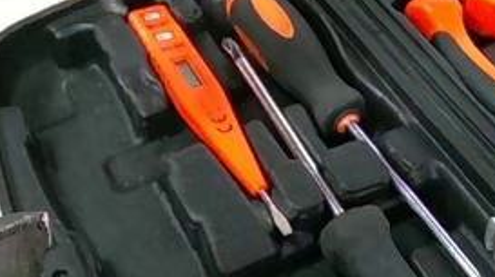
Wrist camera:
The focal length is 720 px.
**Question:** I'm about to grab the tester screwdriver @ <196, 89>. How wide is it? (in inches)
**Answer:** 0.7 in.

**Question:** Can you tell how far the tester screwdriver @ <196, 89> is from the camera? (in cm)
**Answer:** 26.0 cm.

